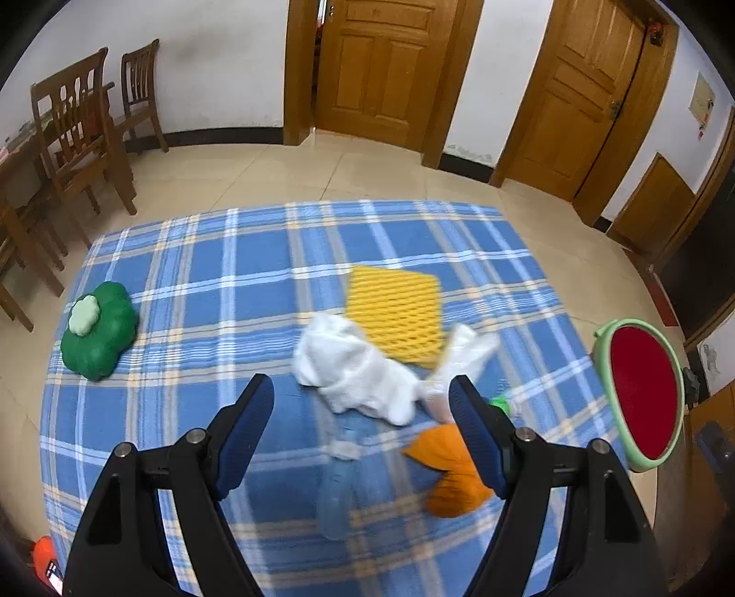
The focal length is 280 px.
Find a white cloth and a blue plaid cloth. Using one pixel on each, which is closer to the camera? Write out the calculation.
White cloth: pixel (335, 359), depth ≈ 15.4 cm
Blue plaid cloth: pixel (225, 291), depth ≈ 22.3 cm
Compare the depths: 15.4 < 22.3
Answer: white cloth
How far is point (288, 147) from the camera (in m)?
1.528
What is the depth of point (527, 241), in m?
1.276
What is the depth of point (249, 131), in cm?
147.0
